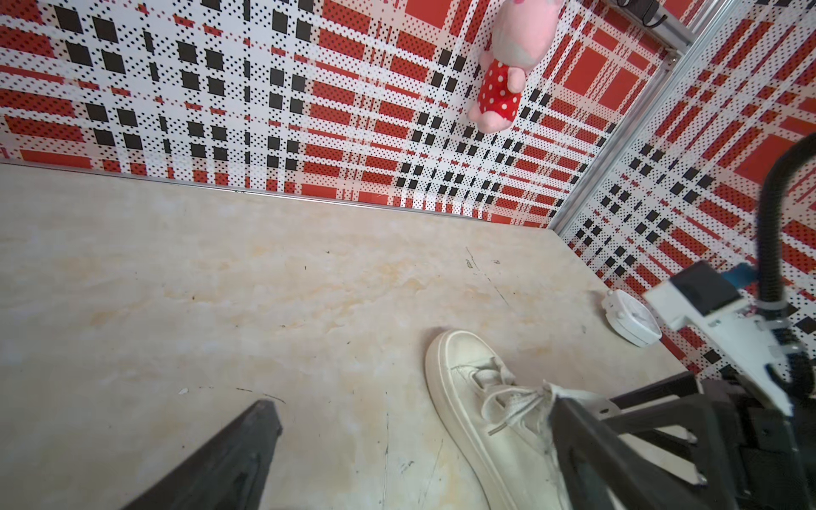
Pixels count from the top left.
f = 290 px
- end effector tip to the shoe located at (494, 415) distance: 8.5 inches
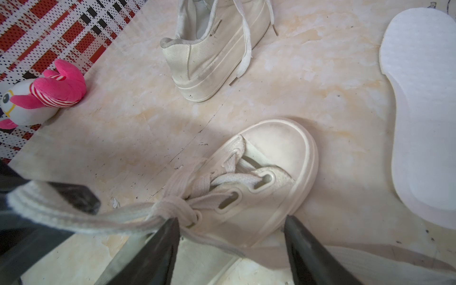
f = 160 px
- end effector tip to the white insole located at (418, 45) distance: 11.4 inches
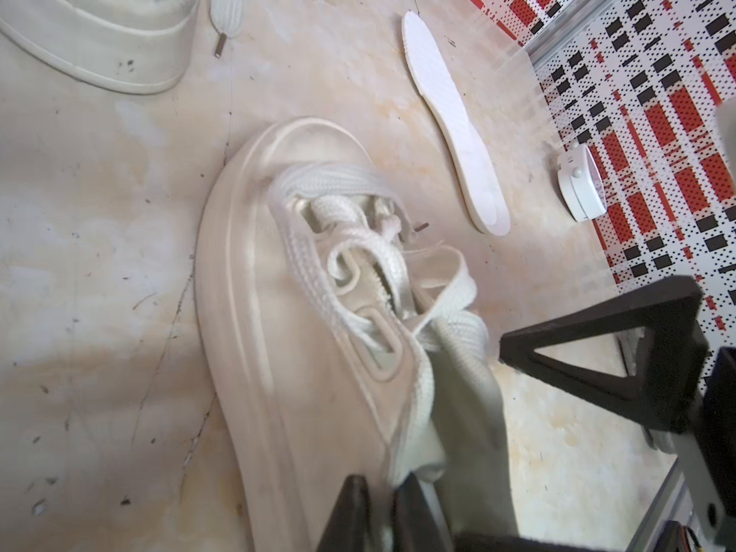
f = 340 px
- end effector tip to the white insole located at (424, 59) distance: 15.5 inches
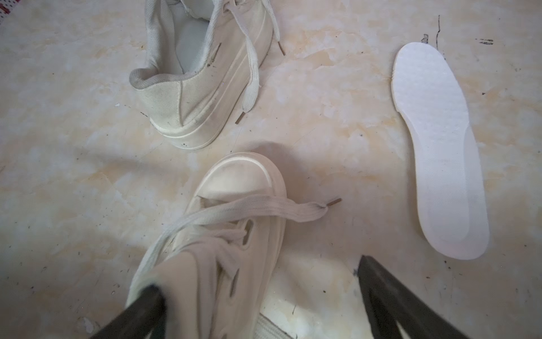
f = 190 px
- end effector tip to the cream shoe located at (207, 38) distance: 7.6 inches
